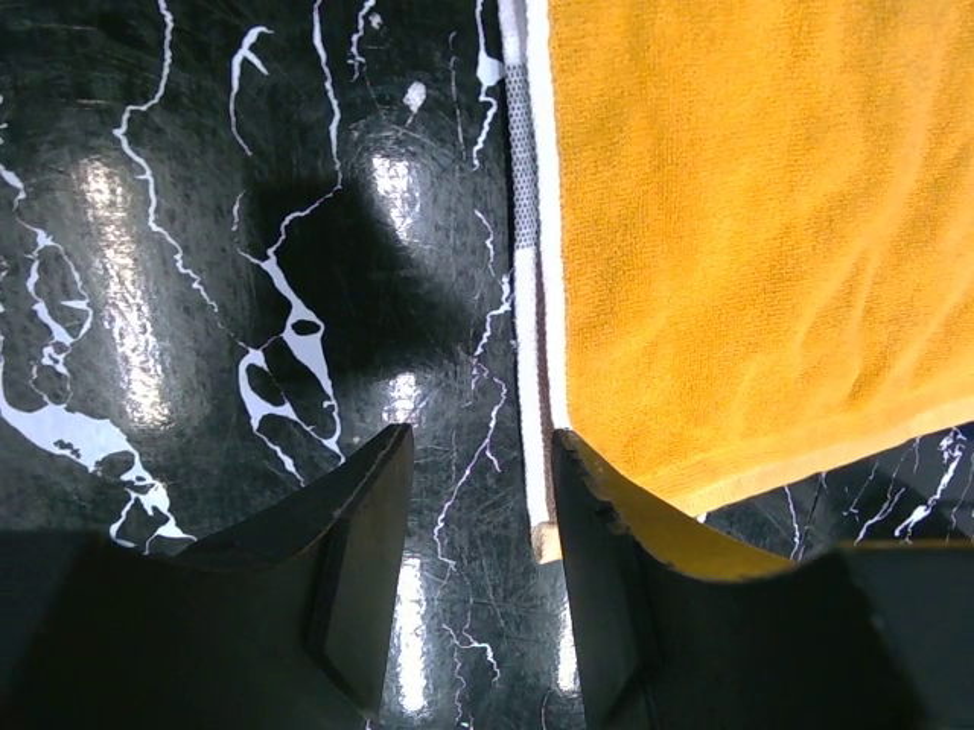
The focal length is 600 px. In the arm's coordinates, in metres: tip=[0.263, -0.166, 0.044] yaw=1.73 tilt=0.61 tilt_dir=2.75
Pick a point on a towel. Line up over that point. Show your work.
Towel: pixel (746, 269)
Spot straight below the gripper: (442, 394)
Error right in the image ~ 0.104 m
Error up in the image ~ 0.034 m
Image right, in the arm's axes = (cos(yaw), sin(yaw)) = (cos(1.73), sin(1.73)) = (-0.159, 0.987)
Image up, in the arm's axes = (-sin(yaw), cos(yaw)) = (-0.987, -0.159)
Move = error right * image right + error up * image up = 0.104 * (-0.159, 0.987) + 0.034 * (-0.987, -0.159) = (-0.050, 0.097) m
Target = tip + move = (0.263, -0.166) + (-0.050, 0.097) = (0.213, -0.069) m
Distance to move = sqrt((-0.050)**2 + 0.097**2) = 0.109 m
Lined up already (within 0.02 m)? 0.109 >= 0.02, so no
